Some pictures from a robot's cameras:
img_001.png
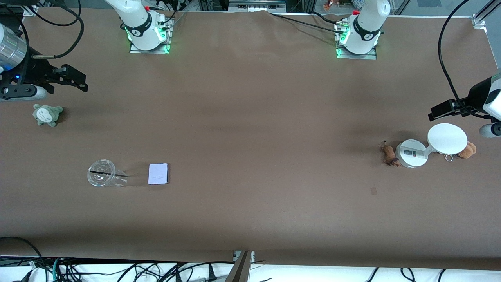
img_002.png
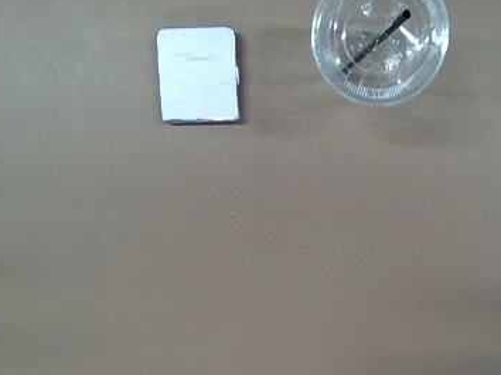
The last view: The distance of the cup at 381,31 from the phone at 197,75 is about 20 centimetres.
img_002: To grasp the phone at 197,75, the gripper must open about 8 centimetres.
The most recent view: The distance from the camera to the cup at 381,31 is 39 centimetres.
